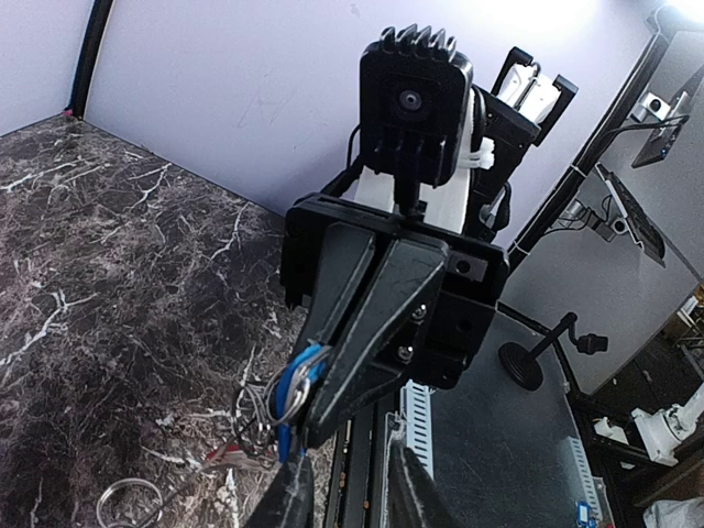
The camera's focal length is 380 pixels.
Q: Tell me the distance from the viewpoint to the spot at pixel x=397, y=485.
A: 74 millimetres
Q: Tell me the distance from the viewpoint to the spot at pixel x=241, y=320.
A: 448 millimetres
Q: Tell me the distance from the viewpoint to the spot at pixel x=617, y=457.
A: 560 millimetres
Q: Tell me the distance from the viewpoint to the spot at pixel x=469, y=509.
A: 364 millimetres
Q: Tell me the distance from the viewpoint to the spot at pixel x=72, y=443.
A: 237 millimetres
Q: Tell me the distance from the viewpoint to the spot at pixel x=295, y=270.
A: 178 millimetres
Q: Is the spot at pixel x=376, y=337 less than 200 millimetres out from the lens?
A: Yep
